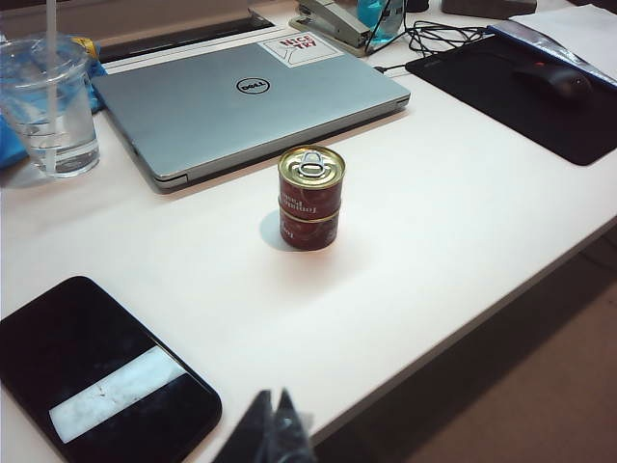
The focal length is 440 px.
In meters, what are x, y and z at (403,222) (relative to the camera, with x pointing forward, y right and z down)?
(0.411, 0.082, -0.010)

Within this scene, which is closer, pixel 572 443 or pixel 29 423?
pixel 29 423

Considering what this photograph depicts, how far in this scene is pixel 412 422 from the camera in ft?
3.312

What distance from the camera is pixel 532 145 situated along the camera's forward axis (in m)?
0.511

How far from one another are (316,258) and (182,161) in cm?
16.7

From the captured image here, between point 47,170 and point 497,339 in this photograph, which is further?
point 497,339

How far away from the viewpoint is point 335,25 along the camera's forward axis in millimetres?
668

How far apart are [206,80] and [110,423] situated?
0.411m

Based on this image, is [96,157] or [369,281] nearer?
[369,281]

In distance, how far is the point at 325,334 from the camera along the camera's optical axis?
32.3cm

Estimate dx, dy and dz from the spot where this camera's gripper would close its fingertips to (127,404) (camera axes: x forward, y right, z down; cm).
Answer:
(17.7, -10.7, 6.8)

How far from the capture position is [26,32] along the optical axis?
59.9cm

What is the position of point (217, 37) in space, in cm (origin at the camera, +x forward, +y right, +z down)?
(68.6, -15.5, -30.5)

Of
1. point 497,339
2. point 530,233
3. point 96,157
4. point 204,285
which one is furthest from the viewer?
point 497,339

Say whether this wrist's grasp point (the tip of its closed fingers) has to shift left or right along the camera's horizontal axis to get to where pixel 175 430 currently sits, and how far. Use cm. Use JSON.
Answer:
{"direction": "left", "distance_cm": 7.5}

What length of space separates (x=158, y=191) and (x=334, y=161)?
183 millimetres

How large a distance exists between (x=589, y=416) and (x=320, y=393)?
40.98 inches

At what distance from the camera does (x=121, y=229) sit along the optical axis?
0.389 metres

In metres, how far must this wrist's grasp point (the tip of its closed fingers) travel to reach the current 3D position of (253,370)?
0.217

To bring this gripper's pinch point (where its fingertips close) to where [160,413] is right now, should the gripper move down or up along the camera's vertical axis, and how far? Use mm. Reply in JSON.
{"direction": "down", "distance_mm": 73}

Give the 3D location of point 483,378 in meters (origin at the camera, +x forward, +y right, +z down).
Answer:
(1.094, 0.414, 0.363)

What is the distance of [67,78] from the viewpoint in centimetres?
37.1

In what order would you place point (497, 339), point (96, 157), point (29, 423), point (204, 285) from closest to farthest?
point (29, 423) → point (204, 285) → point (96, 157) → point (497, 339)

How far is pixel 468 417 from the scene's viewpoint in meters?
1.024

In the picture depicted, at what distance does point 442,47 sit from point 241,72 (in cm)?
33.4

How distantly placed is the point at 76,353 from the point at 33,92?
21.9cm

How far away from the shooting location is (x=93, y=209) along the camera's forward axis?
0.405m
